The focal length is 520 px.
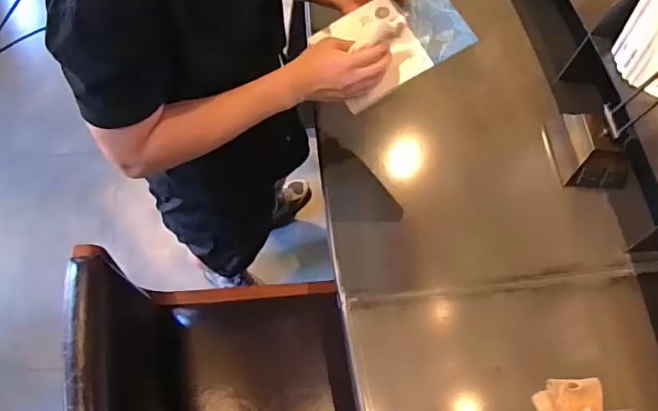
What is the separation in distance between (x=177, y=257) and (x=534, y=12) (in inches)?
53.14

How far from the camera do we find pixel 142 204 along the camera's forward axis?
1.892 m

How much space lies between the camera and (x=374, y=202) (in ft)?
2.614

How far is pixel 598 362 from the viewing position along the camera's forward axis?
2.763 ft

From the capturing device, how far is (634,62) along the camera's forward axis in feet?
2.691

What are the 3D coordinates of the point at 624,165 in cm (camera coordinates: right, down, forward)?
(56.4, -9.2, 88.2)

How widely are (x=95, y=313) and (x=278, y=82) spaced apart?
39.7 cm

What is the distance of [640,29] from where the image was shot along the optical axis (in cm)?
79.7

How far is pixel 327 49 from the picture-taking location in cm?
62.0

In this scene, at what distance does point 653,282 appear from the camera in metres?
0.809

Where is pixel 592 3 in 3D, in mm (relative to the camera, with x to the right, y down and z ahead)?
(569, -482, 1002)

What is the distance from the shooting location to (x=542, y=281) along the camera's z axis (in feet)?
2.494

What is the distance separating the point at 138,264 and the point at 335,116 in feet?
3.361

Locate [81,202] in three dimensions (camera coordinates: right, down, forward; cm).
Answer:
(-94.6, -3.5, 179.5)

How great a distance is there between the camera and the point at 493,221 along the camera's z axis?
2.904 ft
